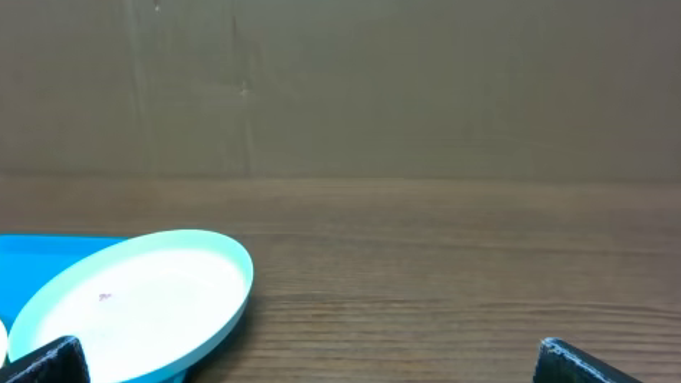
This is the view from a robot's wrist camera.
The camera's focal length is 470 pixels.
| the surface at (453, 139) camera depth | 60 cm |
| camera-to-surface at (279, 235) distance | 49 cm |
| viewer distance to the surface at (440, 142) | 61 cm |
